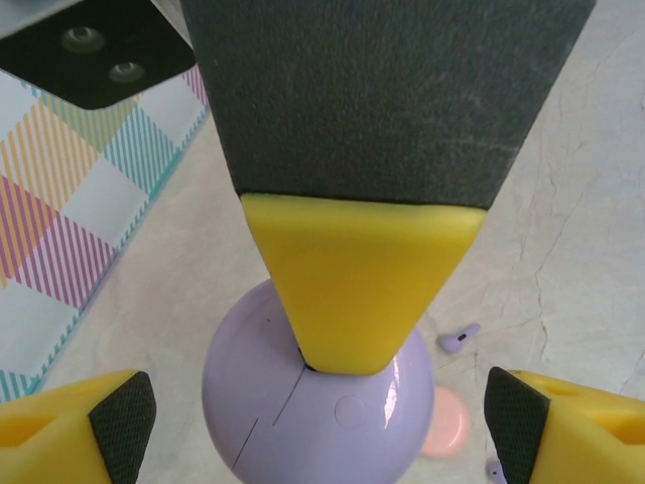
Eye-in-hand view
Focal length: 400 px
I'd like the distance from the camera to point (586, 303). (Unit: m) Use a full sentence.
The range from the camera to point (586, 303) is 0.296 meters.
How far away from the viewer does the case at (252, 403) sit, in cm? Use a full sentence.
From where the picture was taken, the case at (252, 403) is about 8.1 centimeters away.
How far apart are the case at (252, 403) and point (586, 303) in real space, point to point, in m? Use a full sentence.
The straight-line distance between the case at (252, 403) and point (586, 303) is 0.306 meters.
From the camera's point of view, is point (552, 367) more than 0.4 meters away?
no
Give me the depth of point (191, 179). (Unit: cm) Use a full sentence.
The camera is separated from point (191, 179) by 53.0 centimeters.
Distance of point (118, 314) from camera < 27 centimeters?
no
